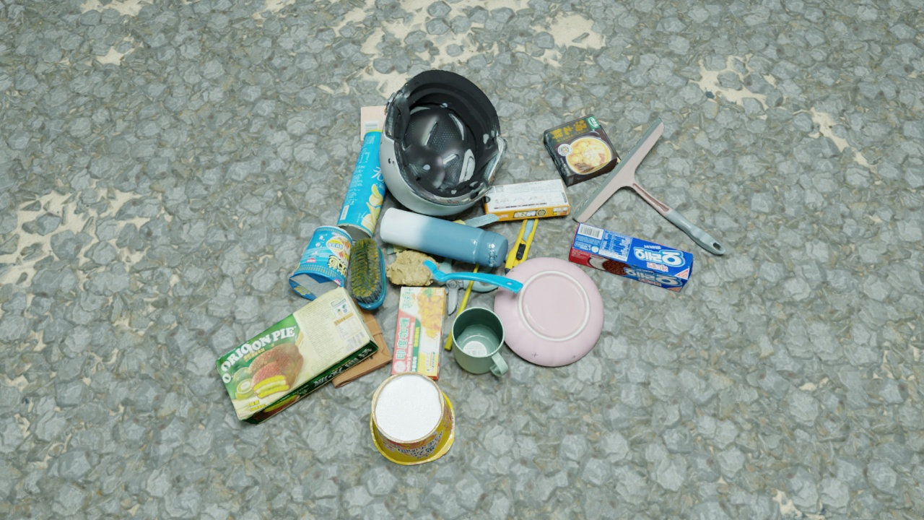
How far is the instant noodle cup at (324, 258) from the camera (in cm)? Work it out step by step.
Edges: (344, 230), (307, 299)
Real size across the line of sight: about 13.6 cm
Size in pixels = sqrt((344 - 307)^2 + (299 - 230)^2) = 78 px
Focal length: about 660 px
Distance from the camera = focal length * real size / size in pixels = 660 * 13.6 / 78 = 115.1 cm
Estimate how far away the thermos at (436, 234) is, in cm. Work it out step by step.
Edges: (380, 222), (507, 252)
Real size across the line of sight: about 22.6 cm
Size in pixels = sqrt((507 - 380)^2 + (252 - 222)^2) = 130 px
Distance from the camera = focal length * real size / size in pixels = 660 * 22.6 / 130 = 114.7 cm
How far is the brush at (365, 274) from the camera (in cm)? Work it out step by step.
Edges: (367, 238), (367, 310)
Real size across the line of sight: about 12.4 cm
Size in pixels = 310 - 238 = 72 px
Distance from the camera = focal length * real size / size in pixels = 660 * 12.4 / 72 = 113.7 cm
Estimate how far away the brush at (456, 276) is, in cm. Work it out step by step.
Edges: (403, 252), (522, 286)
Real size across the line of sight: about 20.8 cm
Size in pixels = sqrt((522 - 403)^2 + (286 - 252)^2) = 124 px
Distance from the camera = focal length * real size / size in pixels = 660 * 20.8 / 124 = 110.7 cm
